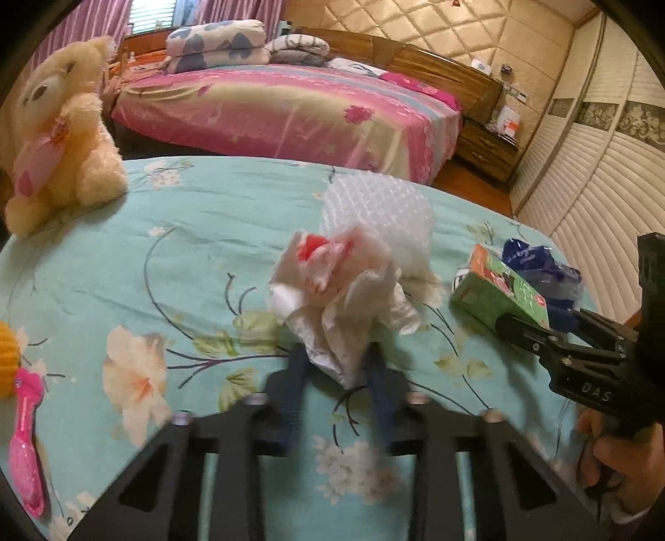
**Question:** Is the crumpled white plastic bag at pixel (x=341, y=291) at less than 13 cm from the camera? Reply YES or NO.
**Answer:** YES

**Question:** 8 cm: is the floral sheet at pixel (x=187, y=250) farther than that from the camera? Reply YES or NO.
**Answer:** YES

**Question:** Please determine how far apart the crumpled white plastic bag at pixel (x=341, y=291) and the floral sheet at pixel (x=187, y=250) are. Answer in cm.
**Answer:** About 11.7 cm

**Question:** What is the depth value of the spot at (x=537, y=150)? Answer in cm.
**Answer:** About 124.0 cm

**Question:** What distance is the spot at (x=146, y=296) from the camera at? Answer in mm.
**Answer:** About 122 mm

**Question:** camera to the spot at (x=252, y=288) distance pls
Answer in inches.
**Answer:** About 5.7 in

